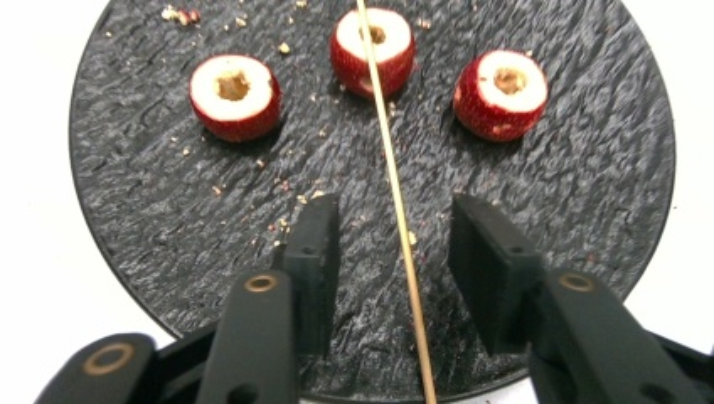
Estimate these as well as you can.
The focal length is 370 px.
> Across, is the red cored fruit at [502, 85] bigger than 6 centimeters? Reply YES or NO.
NO
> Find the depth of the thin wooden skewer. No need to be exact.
roughly 10 centimeters
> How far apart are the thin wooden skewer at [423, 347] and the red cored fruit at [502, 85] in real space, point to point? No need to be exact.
roughly 9 centimeters
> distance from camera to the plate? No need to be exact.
roughly 12 centimeters
